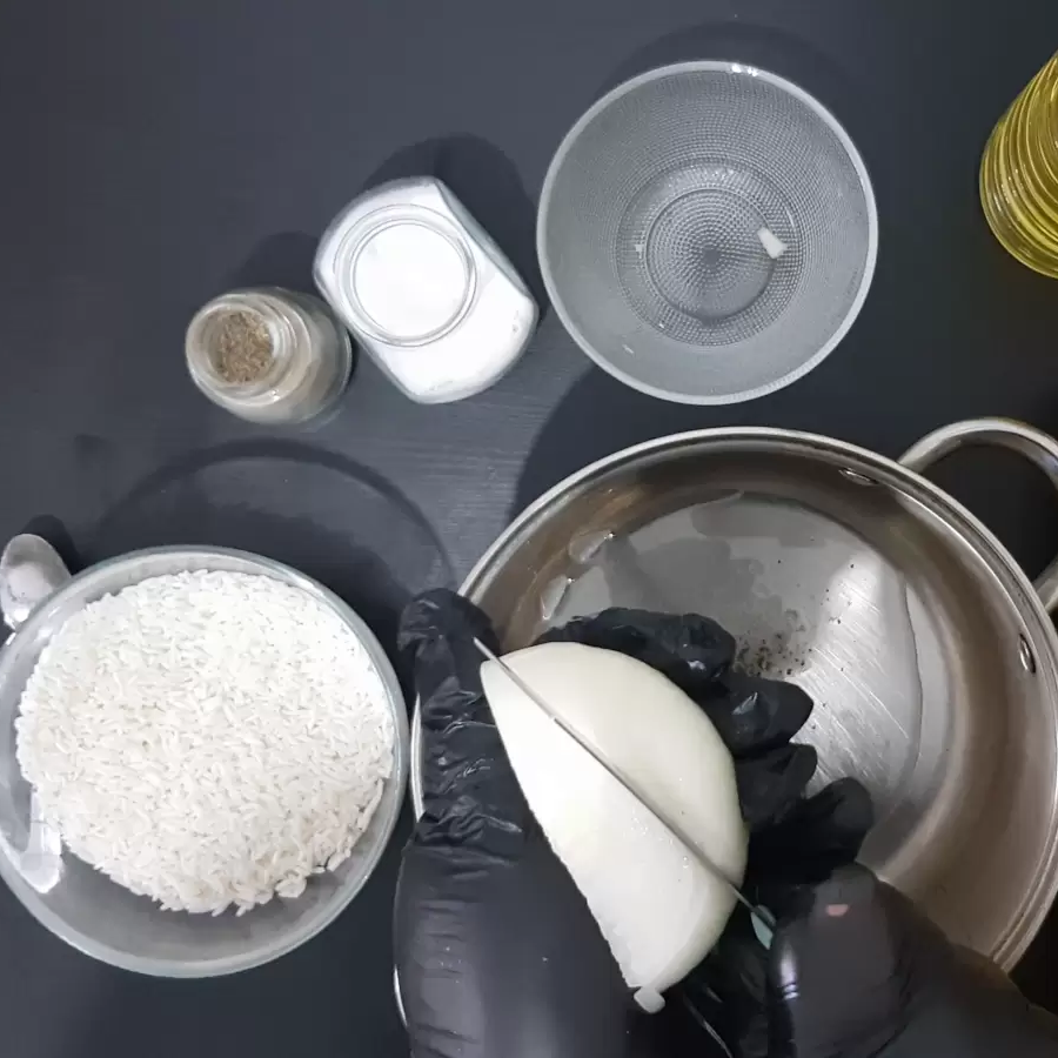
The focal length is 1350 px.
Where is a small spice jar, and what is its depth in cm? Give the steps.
Location: (269, 354)
Edge pixels: (185, 335), (352, 373)
Size in the image = √((352 − 185)² + (373 − 335)²) = 171 px
True size ≈ 6.5 cm
Depth = focal length × true size ÷ size in the image = 1350 × 6.5 ÷ 171 = 51.3 cm
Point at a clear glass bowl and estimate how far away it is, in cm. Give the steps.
Location: (100, 895)
Edge pixels: (25, 623), (265, 958)
Size in the image = √((265 − 25)² + (958 − 623)²) = 412 px
True size ≈ 15.9 cm
Depth = focal length × true size ÷ size in the image = 1350 × 15.9 ÷ 412 = 52.1 cm
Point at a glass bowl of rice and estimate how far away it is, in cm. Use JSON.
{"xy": [186, 759], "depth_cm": 51.8}
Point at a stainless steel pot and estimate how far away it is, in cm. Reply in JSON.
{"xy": [854, 635], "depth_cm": 53.5}
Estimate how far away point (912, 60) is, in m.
0.546
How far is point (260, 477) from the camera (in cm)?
54.7
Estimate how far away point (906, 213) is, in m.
0.544
